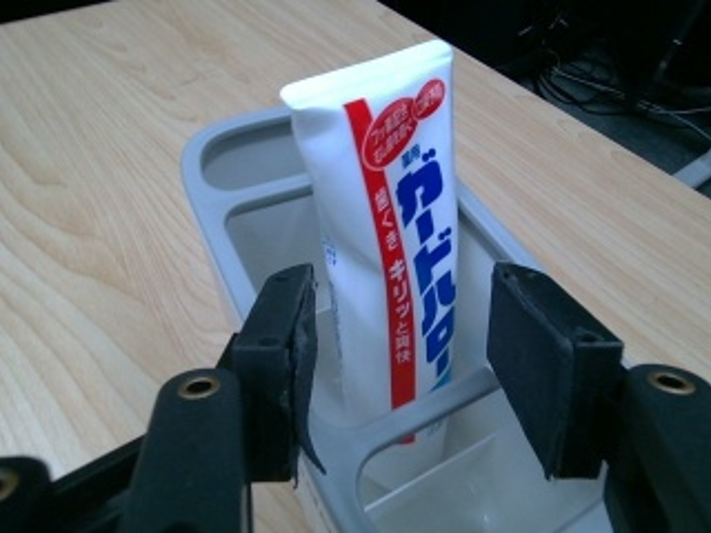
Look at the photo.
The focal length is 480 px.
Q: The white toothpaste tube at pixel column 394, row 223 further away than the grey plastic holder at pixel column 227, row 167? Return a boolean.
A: False
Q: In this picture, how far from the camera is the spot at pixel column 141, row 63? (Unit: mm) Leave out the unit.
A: 387
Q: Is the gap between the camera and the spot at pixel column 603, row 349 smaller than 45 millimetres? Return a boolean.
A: False
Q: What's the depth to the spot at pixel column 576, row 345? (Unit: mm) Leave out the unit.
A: 69
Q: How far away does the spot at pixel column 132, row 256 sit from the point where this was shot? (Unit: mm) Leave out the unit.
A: 267
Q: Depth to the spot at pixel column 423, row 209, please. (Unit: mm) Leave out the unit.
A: 125
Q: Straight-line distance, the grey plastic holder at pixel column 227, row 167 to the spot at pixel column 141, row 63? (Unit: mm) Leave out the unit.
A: 292
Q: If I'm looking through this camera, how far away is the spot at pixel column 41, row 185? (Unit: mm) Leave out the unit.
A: 296
